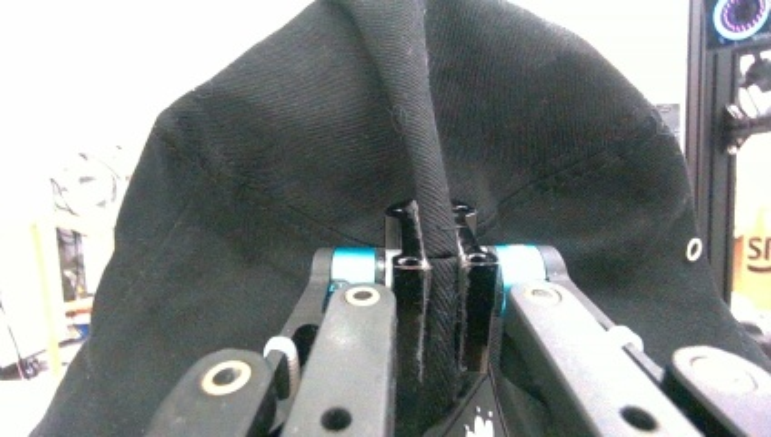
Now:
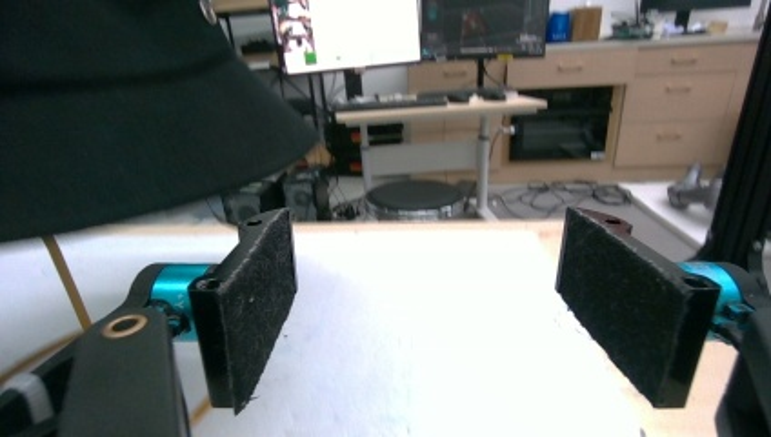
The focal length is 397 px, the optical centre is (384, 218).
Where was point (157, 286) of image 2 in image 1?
on the gripper
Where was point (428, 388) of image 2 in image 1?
out of view
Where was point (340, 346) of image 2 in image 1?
out of view
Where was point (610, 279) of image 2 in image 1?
on the gripper
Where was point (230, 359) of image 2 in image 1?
on the gripper
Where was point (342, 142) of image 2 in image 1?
hidden
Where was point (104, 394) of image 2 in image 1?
on the gripper
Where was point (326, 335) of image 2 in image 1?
out of view
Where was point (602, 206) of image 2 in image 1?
hidden
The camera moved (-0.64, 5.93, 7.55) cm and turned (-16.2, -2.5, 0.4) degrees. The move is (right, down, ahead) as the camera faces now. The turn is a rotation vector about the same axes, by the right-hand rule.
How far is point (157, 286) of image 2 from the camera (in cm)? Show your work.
Match in image 1: it moves with the camera, so can't triangulate
Depth ≈ 7.7 cm
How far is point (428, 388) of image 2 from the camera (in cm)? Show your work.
Match in image 1: out of view, so can't triangulate
Depth ≈ 25.0 cm
